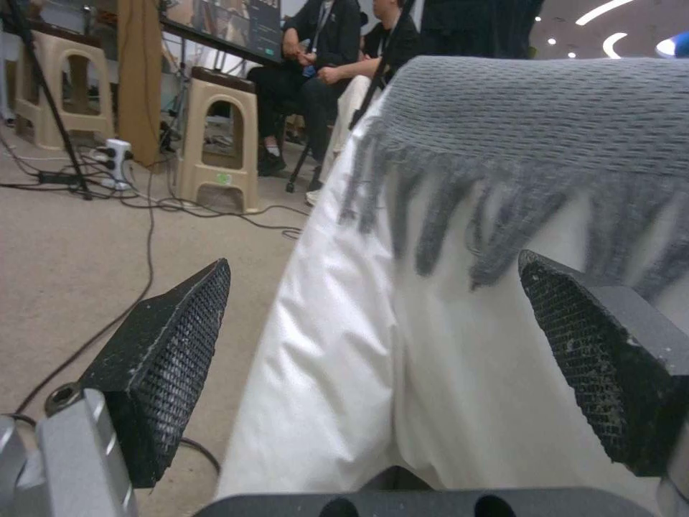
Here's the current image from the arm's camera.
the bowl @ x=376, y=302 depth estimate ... bowl not visible
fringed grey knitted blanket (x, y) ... x=545, y=123
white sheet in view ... yes
